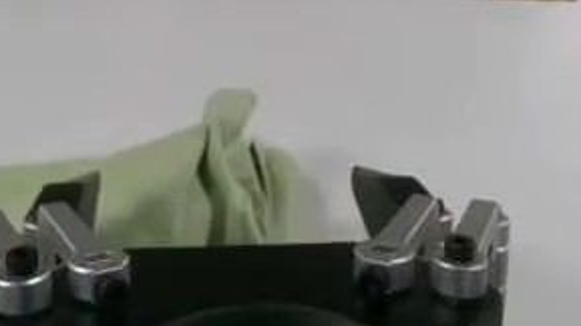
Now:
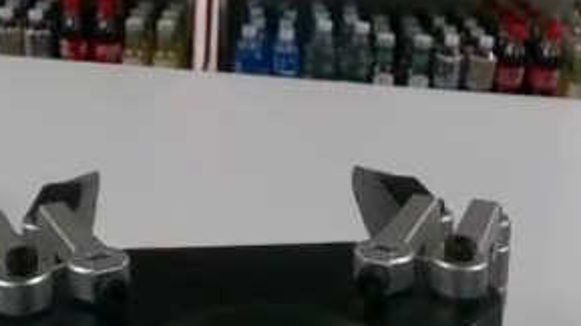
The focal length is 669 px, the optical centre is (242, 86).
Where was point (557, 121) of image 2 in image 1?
[509, 24]
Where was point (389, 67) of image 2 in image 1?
out of view
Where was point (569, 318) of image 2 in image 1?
[519, 210]
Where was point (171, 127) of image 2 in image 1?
[117, 44]
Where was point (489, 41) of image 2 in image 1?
out of view
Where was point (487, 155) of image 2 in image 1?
[439, 60]
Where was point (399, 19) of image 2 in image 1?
out of view
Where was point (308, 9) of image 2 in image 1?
out of view
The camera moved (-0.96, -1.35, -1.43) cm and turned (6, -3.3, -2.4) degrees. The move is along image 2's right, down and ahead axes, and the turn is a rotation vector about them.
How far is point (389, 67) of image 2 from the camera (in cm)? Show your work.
Match in image 1: out of view, so can't triangulate
Depth by eye ≈ 146.1 cm
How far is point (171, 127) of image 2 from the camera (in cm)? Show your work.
Match in image 1: (117, 44)
Lens distortion: small
Without the rotation = (117, 44) rotated by (-6, 3.3, 2.4) degrees = (157, 110)
Parallax in y = 110 - 127 = -17 px
Pixels from centre = 110 - 86 = 24 px
Depth = (focal length * move down - pixels from centre * move ahead) / parallax = (669 * (-1.35) - 24 * (-1.43)) / (-17) = (-903.15 - (-34.32)) / (-17) = -868.83 / (-17) = 51.1 cm
